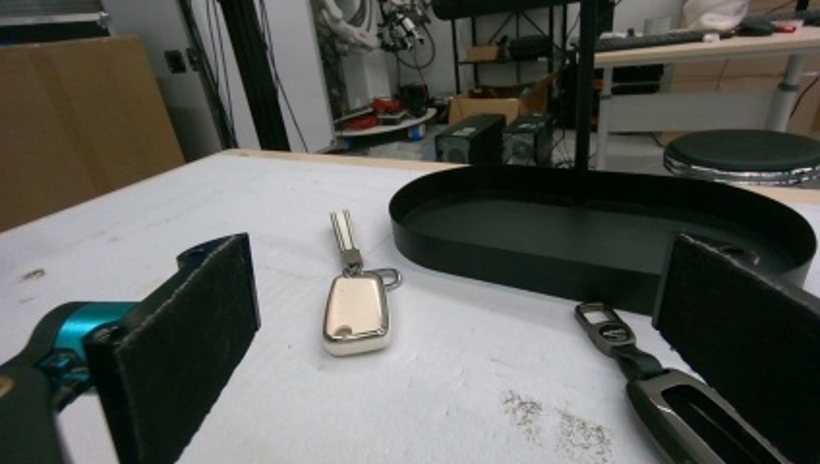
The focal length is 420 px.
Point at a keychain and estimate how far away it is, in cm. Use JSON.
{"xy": [356, 314], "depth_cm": 26.0}
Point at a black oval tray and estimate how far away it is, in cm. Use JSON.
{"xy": [559, 232], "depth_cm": 34.5}
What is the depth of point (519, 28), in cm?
306.4
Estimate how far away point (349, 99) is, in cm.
322.9
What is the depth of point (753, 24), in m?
1.24
